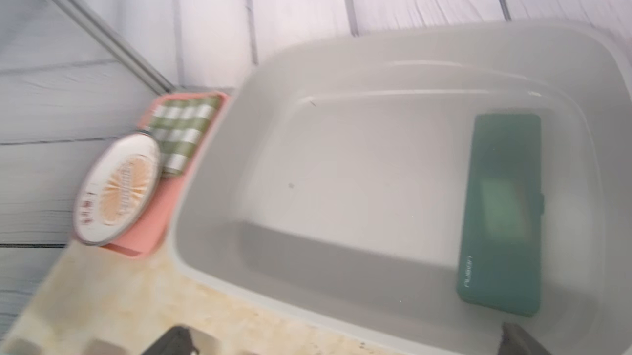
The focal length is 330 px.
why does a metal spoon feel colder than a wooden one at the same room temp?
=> Metal conducts heat away from your hand faster than wood does.
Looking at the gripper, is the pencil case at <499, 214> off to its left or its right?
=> right
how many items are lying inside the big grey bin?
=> There is one item in the grey bin.
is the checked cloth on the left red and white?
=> No, the checked cloth is green and white.
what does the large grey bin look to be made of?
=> It looks like it's made of plastic.
